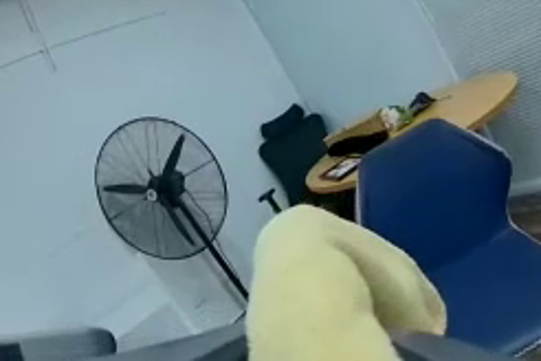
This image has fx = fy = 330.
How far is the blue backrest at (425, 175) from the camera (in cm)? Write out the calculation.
Real size ≈ 37.2 cm
Opposite edges: (402, 135), (468, 250)
Size in pixels = √((468 - 402)² + (250 - 135)²) = 133 px
Depth = focal length × real size / size in pixels = 330 × 37.2 / 133 = 92.3 cm
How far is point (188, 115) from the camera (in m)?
2.019
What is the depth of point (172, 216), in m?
1.589
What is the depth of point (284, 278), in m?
0.097
